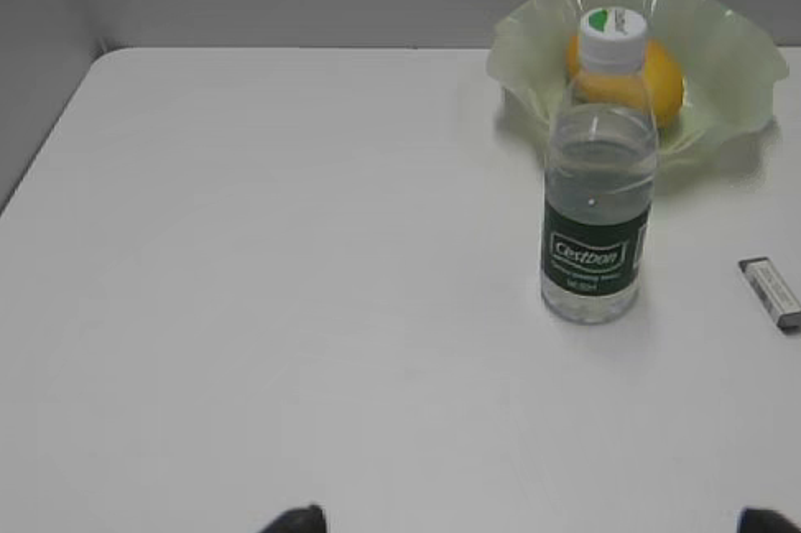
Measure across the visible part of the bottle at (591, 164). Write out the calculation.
Real span ≈ 5.5 cm
Edges: (546, 162), (655, 169)
Span in pixels = √((655 - 546)² + (169 - 162)²) = 109 px
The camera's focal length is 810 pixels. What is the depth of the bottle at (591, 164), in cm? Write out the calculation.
Depth = focal length · real span / span in pixels = 810 · 5.5 / 109 = 40.9 cm
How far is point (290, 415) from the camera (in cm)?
43.2
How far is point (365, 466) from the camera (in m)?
0.411
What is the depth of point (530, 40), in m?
0.613
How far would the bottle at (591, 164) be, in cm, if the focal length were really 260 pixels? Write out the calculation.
Depth = focal length · real span / span in pixels = 260 · 5.5 / 109 = 13.1 cm
